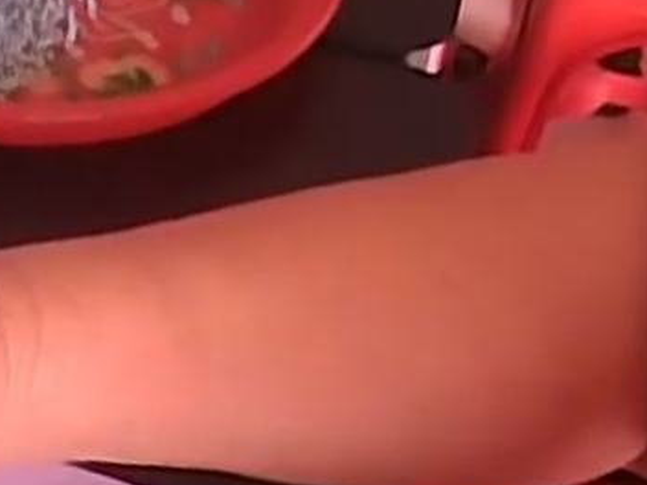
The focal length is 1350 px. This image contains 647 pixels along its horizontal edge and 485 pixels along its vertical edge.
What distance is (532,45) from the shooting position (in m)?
1.346

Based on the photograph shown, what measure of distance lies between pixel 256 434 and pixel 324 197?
0.243ft

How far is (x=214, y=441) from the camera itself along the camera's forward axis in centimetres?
31.2

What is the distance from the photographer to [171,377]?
296 mm

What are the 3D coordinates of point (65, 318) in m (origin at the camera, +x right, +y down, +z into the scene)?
(-0.054, 0.016, 0.281)

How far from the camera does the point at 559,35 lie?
1.315 metres

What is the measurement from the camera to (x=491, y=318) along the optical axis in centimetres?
34.0

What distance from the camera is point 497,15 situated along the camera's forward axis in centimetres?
143.5

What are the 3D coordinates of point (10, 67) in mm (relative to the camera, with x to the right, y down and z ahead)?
(-111, -62, 468)

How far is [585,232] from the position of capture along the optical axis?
35.6 centimetres

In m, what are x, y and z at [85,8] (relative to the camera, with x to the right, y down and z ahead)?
(-0.091, -0.090, 0.511)

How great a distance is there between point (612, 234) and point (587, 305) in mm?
21

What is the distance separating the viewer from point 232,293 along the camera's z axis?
1.011ft

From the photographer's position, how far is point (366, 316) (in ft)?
1.070
